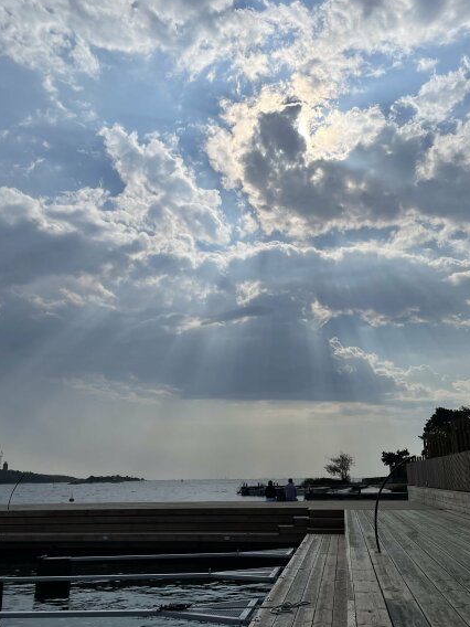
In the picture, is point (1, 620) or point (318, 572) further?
point (1, 620)

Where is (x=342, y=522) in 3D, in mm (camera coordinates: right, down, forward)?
(3215, 6296, 16733)

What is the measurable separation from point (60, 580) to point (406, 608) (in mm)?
10745

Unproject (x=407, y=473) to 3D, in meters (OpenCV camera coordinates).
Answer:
(10.32, 9.61, 33.65)

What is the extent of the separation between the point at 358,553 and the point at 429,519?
7.67 meters

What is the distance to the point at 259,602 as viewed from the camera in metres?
9.08

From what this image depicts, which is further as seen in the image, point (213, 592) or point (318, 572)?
point (213, 592)

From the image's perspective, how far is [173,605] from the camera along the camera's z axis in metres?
9.21

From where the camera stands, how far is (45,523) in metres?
18.9

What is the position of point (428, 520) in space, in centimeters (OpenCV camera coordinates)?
(526, 566, 1529)

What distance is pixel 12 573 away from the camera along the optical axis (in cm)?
1612

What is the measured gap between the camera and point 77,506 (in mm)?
22101

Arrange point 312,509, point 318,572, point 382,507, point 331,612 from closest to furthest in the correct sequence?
point 331,612 → point 318,572 → point 312,509 → point 382,507

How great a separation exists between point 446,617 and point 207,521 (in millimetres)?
15168

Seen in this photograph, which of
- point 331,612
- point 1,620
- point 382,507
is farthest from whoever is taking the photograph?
point 382,507

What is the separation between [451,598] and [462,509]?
14.0 meters

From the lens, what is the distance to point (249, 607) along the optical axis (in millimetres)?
8633

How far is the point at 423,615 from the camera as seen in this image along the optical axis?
505 cm

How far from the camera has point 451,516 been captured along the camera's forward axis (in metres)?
16.9

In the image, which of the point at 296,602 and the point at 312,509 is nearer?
the point at 296,602

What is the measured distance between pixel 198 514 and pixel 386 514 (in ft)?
21.1

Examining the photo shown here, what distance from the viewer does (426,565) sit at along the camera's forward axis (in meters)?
7.75

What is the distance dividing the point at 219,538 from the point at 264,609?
11.6 m
